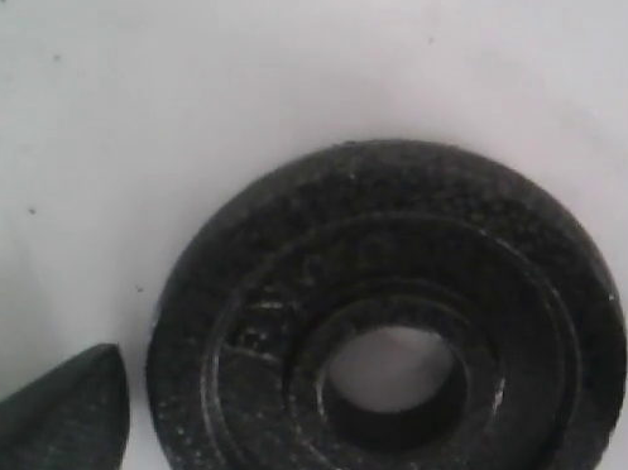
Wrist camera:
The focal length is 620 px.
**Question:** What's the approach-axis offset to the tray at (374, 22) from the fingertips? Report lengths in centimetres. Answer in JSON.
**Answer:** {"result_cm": 1.9}

